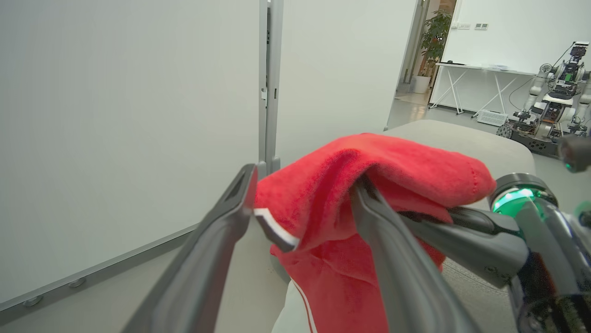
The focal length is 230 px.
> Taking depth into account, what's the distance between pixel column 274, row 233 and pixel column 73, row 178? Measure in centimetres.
60.1
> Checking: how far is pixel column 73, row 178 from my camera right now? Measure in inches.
18.5
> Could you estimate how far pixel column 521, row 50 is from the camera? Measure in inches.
97.6
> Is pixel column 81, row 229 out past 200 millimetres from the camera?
Yes.
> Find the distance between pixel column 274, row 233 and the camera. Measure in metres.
0.100
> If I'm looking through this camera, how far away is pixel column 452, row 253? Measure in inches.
4.7
